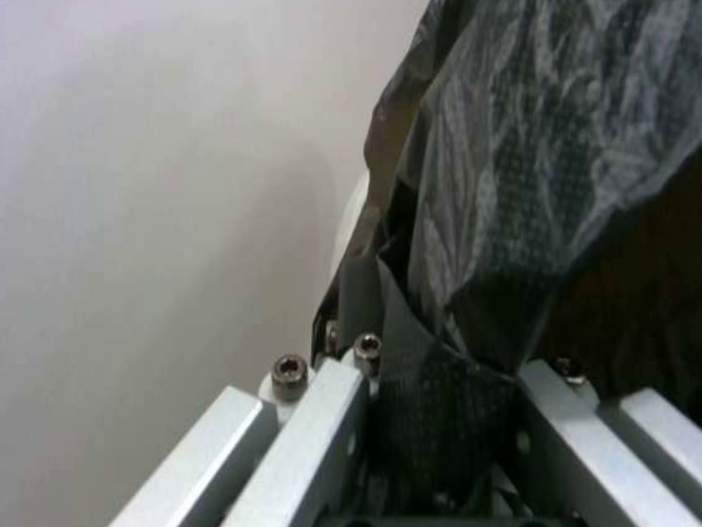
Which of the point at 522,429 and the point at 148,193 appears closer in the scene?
the point at 522,429

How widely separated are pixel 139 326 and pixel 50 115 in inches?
4.13

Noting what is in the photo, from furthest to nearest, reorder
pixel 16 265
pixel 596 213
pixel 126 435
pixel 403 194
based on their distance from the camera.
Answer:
pixel 126 435, pixel 16 265, pixel 403 194, pixel 596 213

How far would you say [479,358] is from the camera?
0.257 ft

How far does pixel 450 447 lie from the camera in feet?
0.27

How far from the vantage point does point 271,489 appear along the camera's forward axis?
66 mm

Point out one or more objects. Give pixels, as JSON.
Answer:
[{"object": "crinkly black bag", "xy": [544, 161]}]

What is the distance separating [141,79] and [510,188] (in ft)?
0.72

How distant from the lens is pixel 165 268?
10.32 inches

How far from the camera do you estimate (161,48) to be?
229 mm

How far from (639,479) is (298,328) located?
394 mm

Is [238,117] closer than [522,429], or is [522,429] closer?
[522,429]

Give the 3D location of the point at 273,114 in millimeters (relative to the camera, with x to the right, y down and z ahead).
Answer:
(-64, -93, 333)

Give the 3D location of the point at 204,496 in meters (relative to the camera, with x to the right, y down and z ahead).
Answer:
(-0.024, 0.029, 0.068)

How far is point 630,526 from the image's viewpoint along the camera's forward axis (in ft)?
0.20

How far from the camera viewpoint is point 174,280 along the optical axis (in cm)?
27.0

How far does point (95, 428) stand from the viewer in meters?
0.24

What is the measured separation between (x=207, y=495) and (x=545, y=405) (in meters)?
0.06
